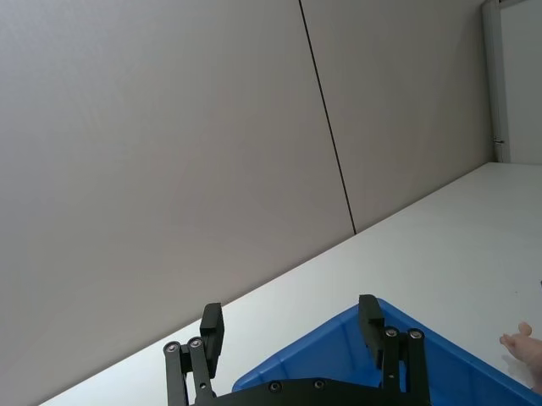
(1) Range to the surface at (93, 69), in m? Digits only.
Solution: 0.413
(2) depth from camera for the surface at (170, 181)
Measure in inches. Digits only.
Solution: 18.7
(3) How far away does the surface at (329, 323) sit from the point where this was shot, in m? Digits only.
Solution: 0.332
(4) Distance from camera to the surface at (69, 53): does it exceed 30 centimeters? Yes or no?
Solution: yes
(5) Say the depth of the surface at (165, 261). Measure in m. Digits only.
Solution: 0.484
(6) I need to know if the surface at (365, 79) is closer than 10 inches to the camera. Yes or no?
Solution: no
